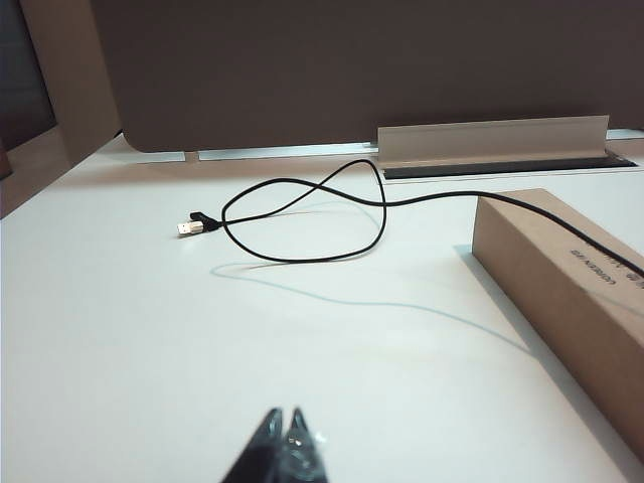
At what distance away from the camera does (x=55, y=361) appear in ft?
1.163

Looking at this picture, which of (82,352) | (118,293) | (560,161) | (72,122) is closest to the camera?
(82,352)

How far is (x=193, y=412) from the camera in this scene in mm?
304

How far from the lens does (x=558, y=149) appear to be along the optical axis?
762 mm

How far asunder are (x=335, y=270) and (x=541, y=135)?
496 millimetres

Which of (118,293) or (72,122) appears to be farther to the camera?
(72,122)

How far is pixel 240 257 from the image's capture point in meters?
0.489

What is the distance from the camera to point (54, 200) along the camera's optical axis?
0.658 metres

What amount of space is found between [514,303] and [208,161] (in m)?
0.584

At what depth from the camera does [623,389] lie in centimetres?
26.5

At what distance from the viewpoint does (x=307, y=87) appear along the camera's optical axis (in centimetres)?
73.8

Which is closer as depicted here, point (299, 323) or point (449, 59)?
point (299, 323)

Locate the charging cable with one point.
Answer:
(301, 216)

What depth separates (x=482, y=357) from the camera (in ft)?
1.106

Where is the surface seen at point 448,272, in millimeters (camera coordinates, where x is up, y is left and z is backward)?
(-29, -114, -444)

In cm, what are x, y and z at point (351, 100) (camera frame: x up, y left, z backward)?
(23.4, -3.5, -75.1)

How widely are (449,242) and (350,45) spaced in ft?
1.251

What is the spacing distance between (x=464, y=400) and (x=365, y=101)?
0.565 metres
